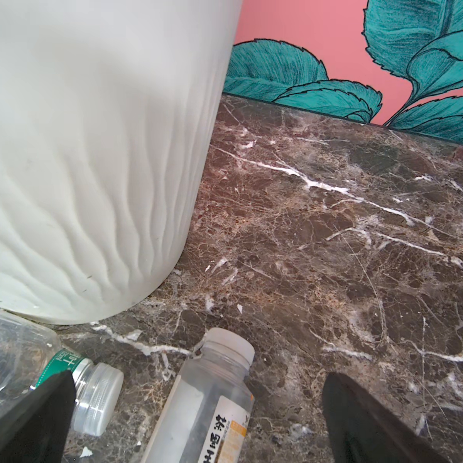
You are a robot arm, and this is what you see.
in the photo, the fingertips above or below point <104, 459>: Above.
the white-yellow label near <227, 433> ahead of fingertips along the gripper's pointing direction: 3cm.
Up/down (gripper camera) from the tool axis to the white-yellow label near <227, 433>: Down.
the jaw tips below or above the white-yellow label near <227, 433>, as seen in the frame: Above.
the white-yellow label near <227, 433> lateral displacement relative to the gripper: Right: 2cm.
